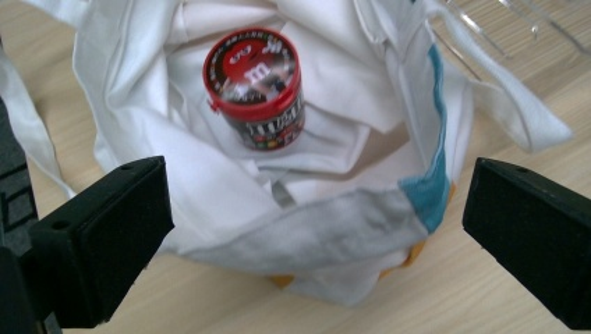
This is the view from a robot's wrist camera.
Query: Determine whether the round red-rimmed candy tin at (251, 67) is narrower than 5.4 inches. True or false?
Result: True
Query: Depth of the round red-rimmed candy tin at (251, 67) from the viewer? Round it. Write numbers in words.
Result: Eight inches
Query: Let me know the length of the round red-rimmed candy tin at (251, 67). Round it. Write numbers in words.
Result: Three inches
Query: distance camera the tote bag at (314, 213)
Round it. Write numbers in words.
Result: Six inches
